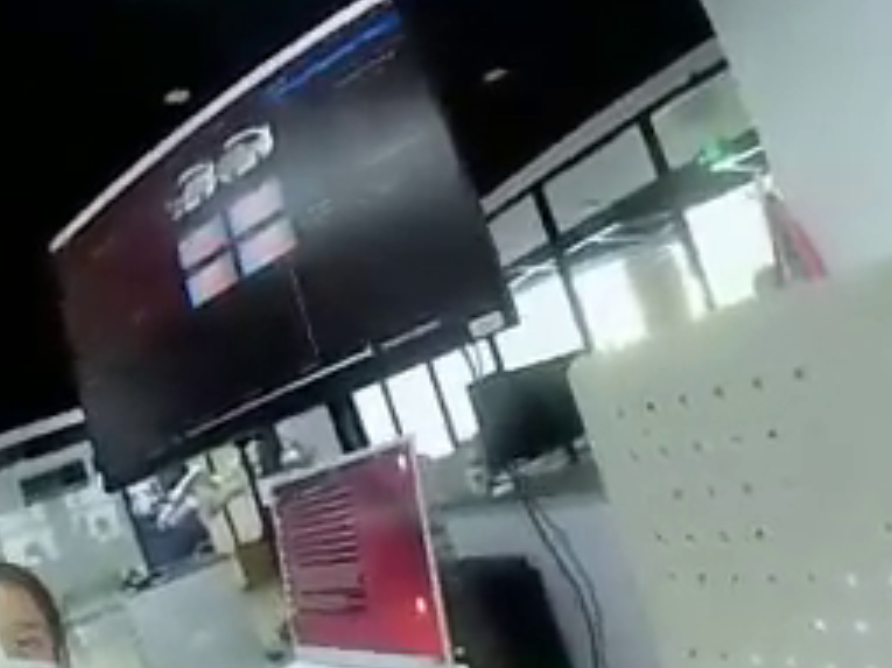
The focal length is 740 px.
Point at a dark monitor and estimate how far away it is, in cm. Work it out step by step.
Pixel: (529, 414)
Opposite edges: (518, 368), (540, 456)
Size in pixels = sqrt((540 - 518)^2 + (456 - 368)^2) = 91 px
Actual size: about 38.5 cm
Depth = focal length * actual size / size in pixels = 740 * 38.5 / 91 = 313.1 cm
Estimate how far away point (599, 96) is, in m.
3.84
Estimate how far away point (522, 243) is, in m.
5.16
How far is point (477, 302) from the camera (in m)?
0.61
